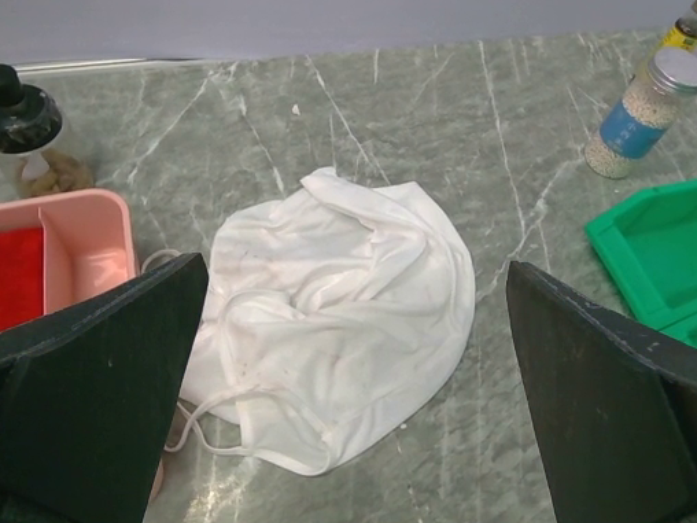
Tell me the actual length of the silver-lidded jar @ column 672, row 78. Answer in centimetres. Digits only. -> 15.4
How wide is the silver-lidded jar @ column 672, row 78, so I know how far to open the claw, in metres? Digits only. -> 0.056
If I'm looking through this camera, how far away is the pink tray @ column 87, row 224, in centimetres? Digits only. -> 44.3
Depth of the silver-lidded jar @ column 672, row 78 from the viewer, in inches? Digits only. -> 20.0
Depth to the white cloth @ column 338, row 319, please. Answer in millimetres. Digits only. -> 448
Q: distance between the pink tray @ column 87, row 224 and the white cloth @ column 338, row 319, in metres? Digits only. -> 0.223
